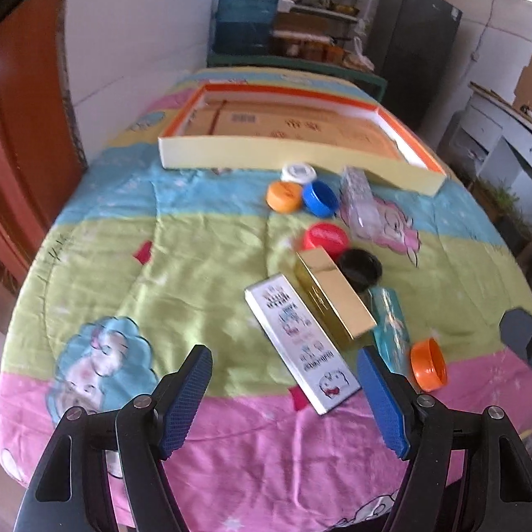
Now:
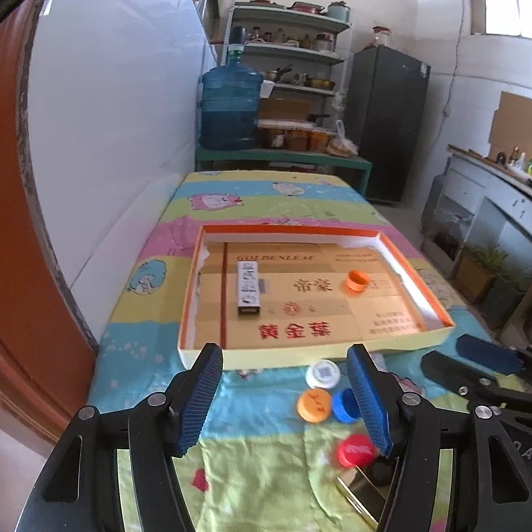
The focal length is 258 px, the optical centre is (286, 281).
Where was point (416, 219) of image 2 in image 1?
hidden
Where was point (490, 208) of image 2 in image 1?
[506, 150]
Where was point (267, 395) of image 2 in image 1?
[237, 183]
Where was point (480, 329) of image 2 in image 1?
[478, 206]
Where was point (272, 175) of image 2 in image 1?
[282, 71]
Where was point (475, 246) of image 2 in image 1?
[487, 182]
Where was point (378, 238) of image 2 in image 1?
[377, 112]
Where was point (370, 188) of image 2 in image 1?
hidden
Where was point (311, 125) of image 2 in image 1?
[328, 39]
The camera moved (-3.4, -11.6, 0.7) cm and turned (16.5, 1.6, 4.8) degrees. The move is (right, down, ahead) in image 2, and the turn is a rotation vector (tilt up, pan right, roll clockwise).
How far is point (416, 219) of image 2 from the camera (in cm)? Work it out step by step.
In image 1: hidden, so can't triangulate
Depth by eye ≈ 209.1 cm
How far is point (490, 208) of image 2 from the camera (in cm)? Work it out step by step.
In image 1: (506, 150)
Lens distortion: too large to triangulate
Depth by eye ≈ 107.3 cm
